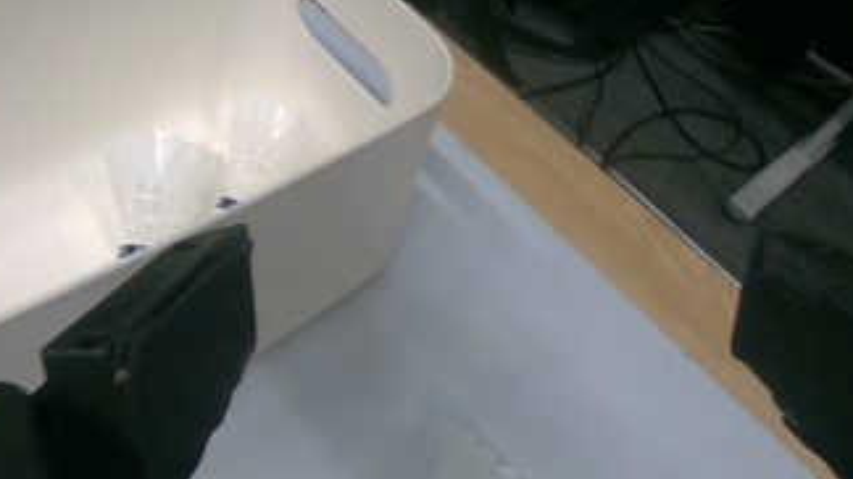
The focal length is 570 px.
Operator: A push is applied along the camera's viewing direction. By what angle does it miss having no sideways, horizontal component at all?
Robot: 36°
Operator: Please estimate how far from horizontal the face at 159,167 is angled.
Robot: 44°
